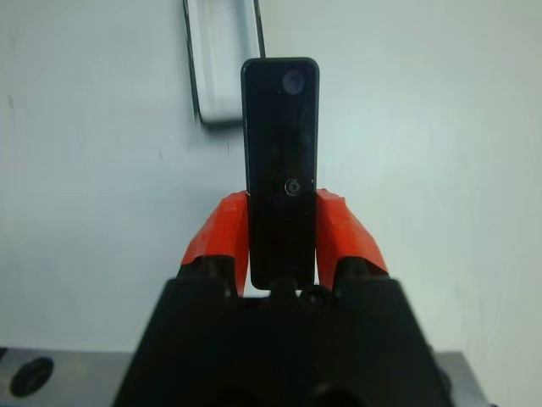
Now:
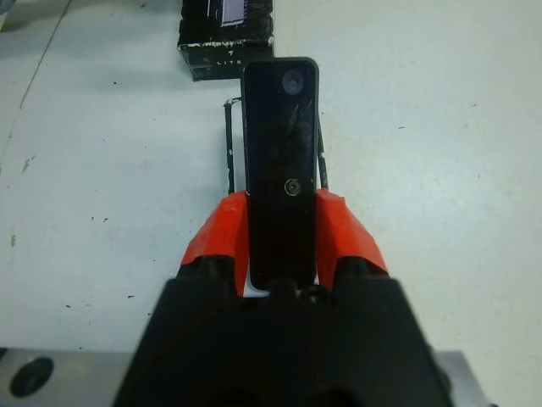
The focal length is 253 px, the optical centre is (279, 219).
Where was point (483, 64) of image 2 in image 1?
out of view
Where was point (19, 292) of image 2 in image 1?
[27, 143]
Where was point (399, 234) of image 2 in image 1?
[324, 90]
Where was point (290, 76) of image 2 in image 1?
moved
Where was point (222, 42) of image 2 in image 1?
out of view
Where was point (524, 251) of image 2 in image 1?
[413, 102]
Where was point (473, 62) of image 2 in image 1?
out of view
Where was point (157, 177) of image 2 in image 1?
[130, 48]
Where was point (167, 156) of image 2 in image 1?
[137, 30]
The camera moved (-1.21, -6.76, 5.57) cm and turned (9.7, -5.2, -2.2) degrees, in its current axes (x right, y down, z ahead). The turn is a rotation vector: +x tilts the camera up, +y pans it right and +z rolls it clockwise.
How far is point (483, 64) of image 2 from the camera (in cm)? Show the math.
In image 1: out of view, so can't triangulate
Depth by eye ~ 16.0 cm
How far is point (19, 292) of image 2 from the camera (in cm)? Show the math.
In image 1: (27, 143)
Lens distortion: too large to triangulate
Depth by eye ~ 13.4 cm
